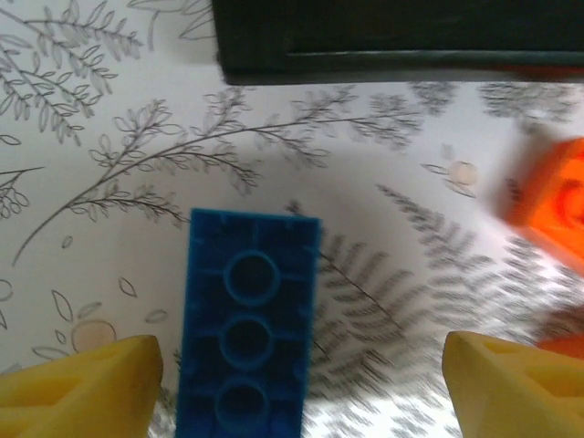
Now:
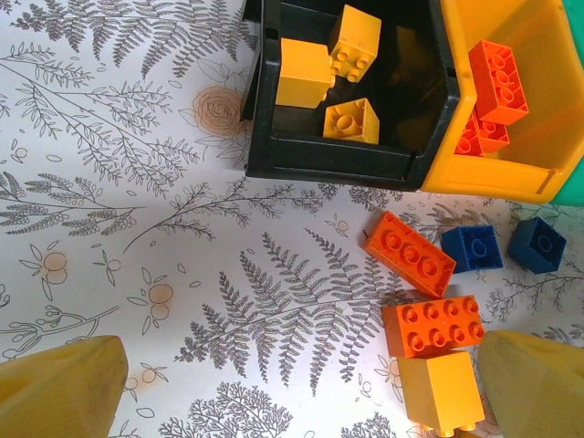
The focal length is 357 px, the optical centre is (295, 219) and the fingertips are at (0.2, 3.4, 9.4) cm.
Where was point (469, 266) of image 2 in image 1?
out of view
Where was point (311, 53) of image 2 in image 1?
out of view
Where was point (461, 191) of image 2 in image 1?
out of view
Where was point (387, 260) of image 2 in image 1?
[562, 251]
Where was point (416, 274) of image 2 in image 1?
out of view
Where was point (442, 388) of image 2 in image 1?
out of view
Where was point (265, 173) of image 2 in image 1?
[272, 76]
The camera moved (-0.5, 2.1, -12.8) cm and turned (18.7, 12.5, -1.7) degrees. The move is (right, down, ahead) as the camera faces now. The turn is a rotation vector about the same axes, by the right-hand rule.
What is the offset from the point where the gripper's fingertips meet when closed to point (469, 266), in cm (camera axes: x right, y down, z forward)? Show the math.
Match in image 1: out of view, so can't triangulate
Depth by eye ≈ 24.3 cm
Right of the camera ≈ 12.0 cm
Down from the camera ≈ 3.3 cm
From the fingertips = (right, down, depth) - fingertips = (12.0, 3.3, 24.3) - (0.2, 3.4, 9.4) = (11.8, -0.1, 14.9) cm
Between the fingers? no
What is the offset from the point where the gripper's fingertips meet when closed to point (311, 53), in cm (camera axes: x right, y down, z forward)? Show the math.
Match in image 1: out of view, so can't triangulate
Depth by eye ≈ 24.2 cm
Right of the camera = (x - centre x) × depth / focal length = (311 - 295) × 24.2 / 357 = 1.1 cm
Down from the camera = (y - centre y) × depth / focal length = (53 - 219) × 24.2 / 357 = -11.3 cm
From the fingertips = (right, down, depth) - fingertips = (1.1, -11.3, 24.2) - (0.2, 3.4, 9.4) = (0.9, -14.7, 14.8) cm
Between the fingers? no
